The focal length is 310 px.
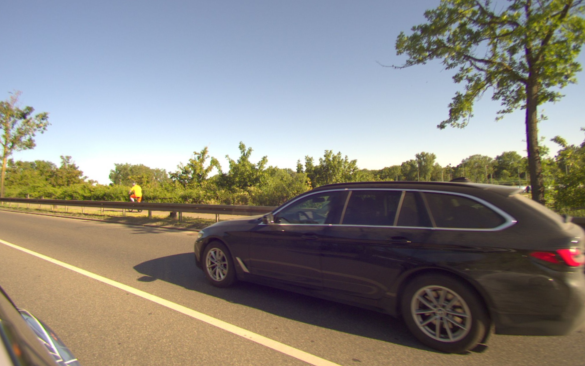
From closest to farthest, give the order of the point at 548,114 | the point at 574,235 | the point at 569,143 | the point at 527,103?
the point at 574,235 → the point at 548,114 → the point at 527,103 → the point at 569,143

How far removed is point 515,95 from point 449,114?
5.19ft

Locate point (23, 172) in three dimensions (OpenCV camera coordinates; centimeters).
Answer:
(-4306, -167, 4816)

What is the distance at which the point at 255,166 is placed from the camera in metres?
17.7

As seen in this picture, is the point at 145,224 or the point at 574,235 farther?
the point at 145,224

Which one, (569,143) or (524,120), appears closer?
(524,120)

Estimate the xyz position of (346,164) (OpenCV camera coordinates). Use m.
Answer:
(3.13, -1.05, 17.80)

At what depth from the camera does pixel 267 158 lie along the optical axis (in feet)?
56.9

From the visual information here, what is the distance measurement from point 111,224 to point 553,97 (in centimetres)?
1434

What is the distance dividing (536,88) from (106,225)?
13.7m

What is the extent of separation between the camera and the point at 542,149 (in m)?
6.38

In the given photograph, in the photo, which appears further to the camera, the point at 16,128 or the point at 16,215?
the point at 16,128

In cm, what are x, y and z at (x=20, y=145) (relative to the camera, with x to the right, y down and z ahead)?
(-2395, -326, 2656)

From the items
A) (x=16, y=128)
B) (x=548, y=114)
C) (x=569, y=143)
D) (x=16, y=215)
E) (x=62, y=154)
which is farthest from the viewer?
(x=62, y=154)

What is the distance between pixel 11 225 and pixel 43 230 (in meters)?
2.72

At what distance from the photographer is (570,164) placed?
970 cm

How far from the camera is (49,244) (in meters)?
7.84

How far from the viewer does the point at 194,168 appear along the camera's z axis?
2017cm

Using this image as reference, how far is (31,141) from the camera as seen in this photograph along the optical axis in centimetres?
2796

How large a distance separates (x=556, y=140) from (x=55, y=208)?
2588 centimetres

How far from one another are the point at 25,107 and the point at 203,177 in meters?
17.7

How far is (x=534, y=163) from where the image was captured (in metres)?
6.38

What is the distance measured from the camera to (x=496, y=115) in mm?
7581
